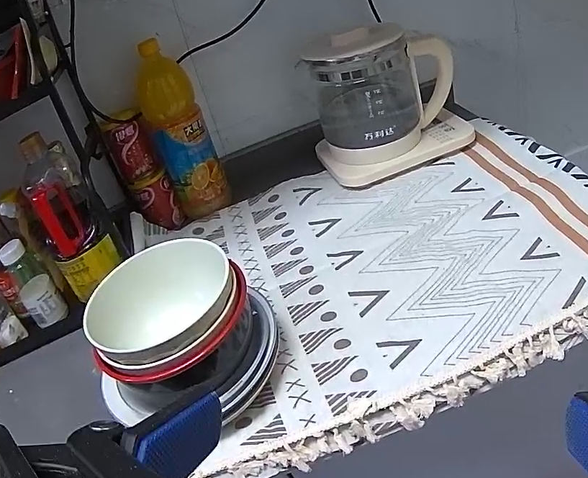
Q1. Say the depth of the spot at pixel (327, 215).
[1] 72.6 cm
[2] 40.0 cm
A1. 1

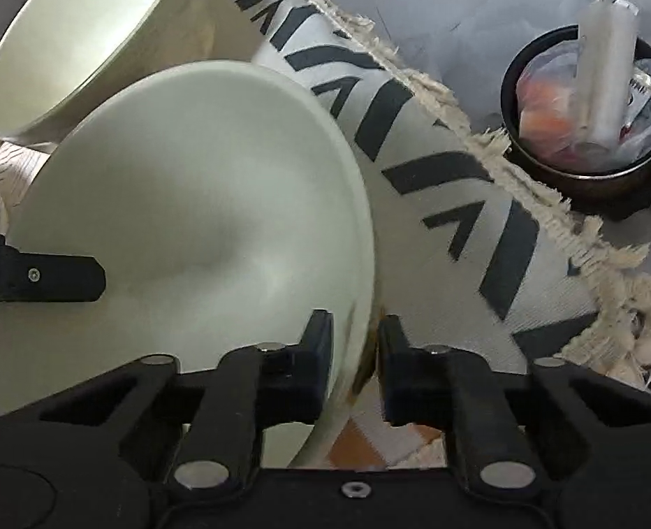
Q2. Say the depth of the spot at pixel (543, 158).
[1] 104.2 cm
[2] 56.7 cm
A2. 2

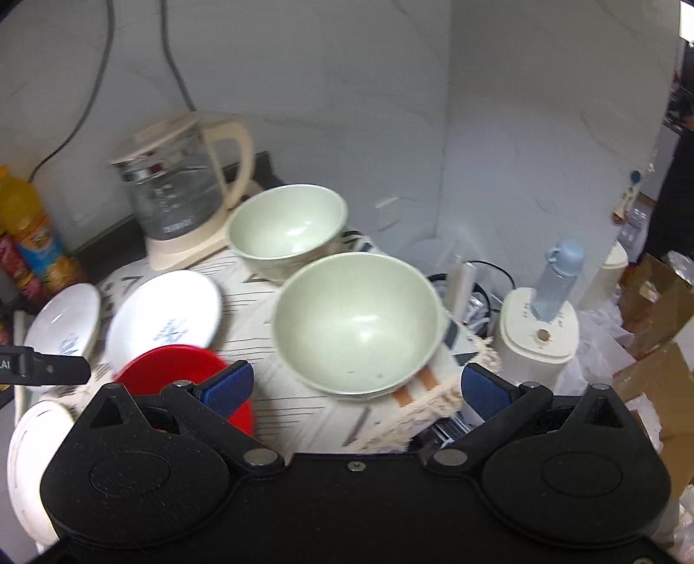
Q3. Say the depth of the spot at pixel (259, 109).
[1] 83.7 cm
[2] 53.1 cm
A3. 2

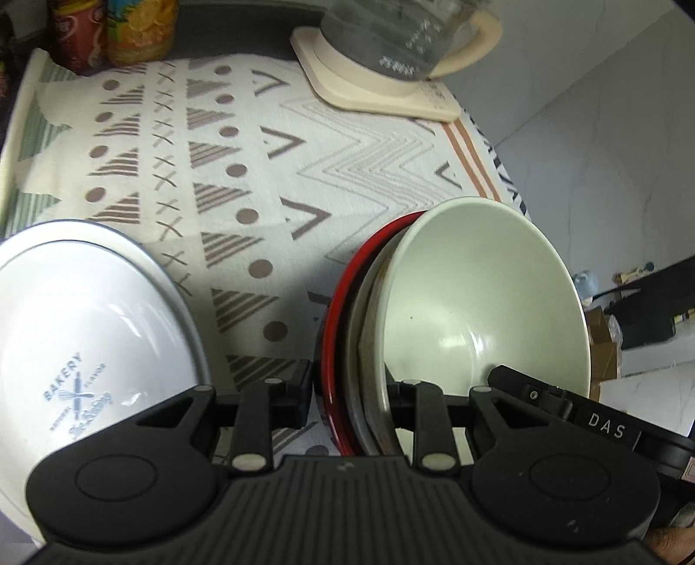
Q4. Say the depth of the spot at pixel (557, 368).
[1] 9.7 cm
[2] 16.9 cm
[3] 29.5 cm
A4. 2

